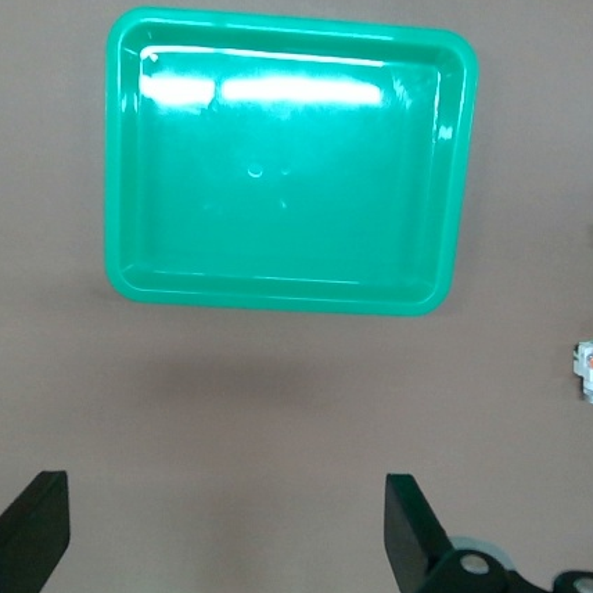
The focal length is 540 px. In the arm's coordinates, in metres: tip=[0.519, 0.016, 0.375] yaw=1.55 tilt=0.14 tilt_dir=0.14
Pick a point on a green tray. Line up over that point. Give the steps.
Green tray: pixel (287, 151)
Going straight down, the gripper lands at: (242, 258)
Error right in the picture ≈ 0.046 m
Error up in the picture ≈ 0.102 m
Picture right, in the arm's axes = (cos(yaw), sin(yaw)) = (cos(1.55), sin(1.55)) = (0.021, 1.000)
Picture up, in the arm's axes = (-sin(yaw), cos(yaw)) = (-1.000, 0.021)
Move = error right * picture right + error up * picture up = 0.046 * (0.021, 1.000) + 0.102 * (-1.000, 0.021) = (-0.101, 0.048) m
Target = tip + move = (0.519, 0.016) + (-0.101, 0.048) = (0.418, 0.064) m
Length of the move = sqrt((-0.101)^2 + 0.048^2) = 0.112 m
Lined up to begin with (within 0.02 m)? 0.112 >= 0.02, so no
